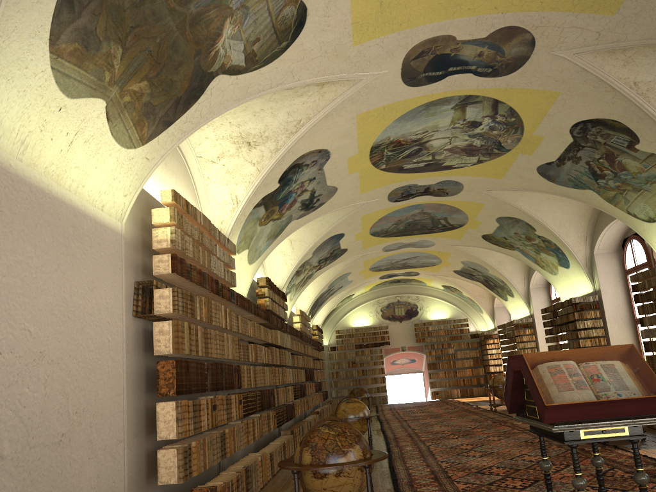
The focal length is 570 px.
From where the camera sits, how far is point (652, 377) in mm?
5972

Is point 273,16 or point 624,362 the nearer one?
point 624,362

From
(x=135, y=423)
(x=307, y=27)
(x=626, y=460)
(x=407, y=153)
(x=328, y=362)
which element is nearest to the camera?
(x=135, y=423)

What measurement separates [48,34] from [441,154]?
11.5 meters

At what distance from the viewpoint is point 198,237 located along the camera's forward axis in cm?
936

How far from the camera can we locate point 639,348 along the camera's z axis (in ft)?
61.0

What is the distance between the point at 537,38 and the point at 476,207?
10.2 meters

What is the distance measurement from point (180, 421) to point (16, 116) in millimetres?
4329

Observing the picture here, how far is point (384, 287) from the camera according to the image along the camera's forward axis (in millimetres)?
37448

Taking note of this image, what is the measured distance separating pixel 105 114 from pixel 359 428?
8.87 m

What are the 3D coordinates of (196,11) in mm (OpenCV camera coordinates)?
(-1558, -2927, 6753)

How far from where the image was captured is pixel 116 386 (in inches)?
278

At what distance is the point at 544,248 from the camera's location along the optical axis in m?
20.9

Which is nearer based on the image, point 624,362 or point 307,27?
point 624,362

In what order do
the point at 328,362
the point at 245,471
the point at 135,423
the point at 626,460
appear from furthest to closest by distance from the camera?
the point at 328,362 > the point at 626,460 > the point at 245,471 > the point at 135,423

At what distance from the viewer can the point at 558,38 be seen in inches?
392

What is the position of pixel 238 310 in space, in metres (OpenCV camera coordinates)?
(-1.99, 1.18, 12.66)

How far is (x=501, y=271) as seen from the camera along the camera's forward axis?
26833mm

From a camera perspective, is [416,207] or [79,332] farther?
[416,207]

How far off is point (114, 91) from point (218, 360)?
6.87 meters

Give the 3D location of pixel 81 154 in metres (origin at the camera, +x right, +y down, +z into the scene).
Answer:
(-2.79, -1.16, 6.43)

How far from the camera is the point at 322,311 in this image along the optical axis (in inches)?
1381

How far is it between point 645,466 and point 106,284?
29.1 feet
